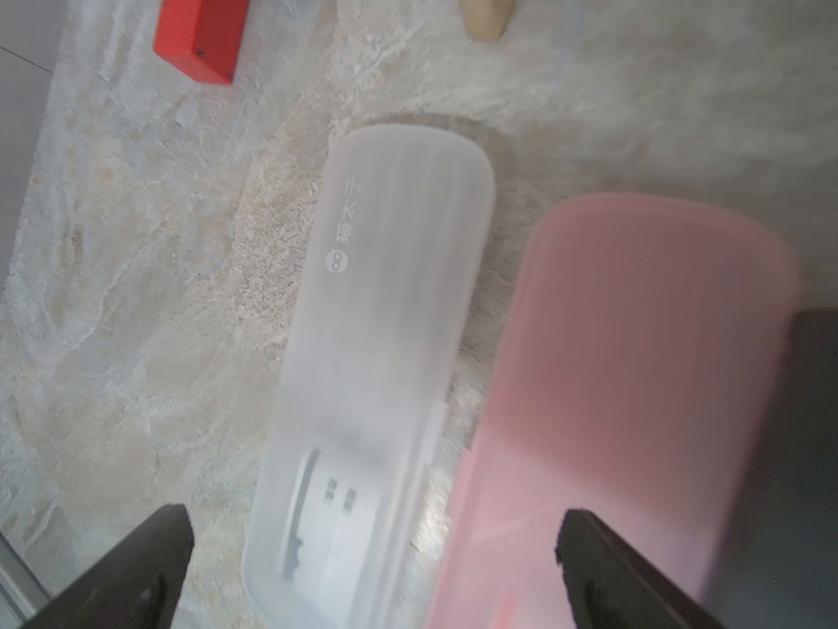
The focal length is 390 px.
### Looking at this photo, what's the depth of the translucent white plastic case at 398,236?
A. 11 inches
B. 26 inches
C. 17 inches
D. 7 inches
D

